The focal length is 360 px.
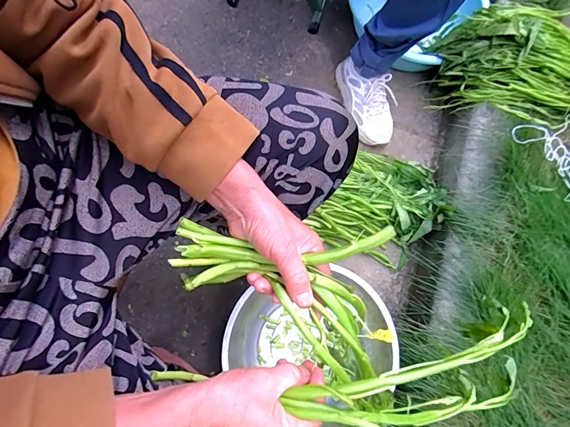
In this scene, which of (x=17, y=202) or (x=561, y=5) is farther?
(x=561, y=5)

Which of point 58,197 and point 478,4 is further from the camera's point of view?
point 478,4

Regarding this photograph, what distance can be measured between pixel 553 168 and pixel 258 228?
2.464 ft

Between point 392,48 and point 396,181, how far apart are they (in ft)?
0.927

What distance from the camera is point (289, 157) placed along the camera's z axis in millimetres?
377

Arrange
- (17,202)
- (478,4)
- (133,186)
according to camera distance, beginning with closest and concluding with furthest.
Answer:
(17,202) < (133,186) < (478,4)

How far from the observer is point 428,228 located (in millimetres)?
780

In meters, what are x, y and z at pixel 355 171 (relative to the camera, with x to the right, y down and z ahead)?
(0.158, -0.094, 0.816)

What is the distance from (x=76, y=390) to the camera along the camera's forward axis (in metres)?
0.288

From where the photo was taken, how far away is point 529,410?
2.113 ft

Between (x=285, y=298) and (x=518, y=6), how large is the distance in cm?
96.7

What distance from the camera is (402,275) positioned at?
2.677 ft

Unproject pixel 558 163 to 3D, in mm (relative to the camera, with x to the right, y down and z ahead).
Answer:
(590, -108, 787)

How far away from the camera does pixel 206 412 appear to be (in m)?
0.285

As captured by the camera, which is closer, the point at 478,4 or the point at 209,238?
the point at 209,238

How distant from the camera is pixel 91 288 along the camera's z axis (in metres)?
0.347

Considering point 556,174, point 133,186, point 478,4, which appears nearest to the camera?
point 133,186

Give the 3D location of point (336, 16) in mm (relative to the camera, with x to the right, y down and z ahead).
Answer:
(140, -531, 983)

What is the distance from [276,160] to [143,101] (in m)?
0.135

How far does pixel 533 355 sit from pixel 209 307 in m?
0.619

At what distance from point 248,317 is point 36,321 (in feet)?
1.542

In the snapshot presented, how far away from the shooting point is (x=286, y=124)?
14.75 inches

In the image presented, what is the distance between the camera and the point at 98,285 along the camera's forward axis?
35.2 centimetres
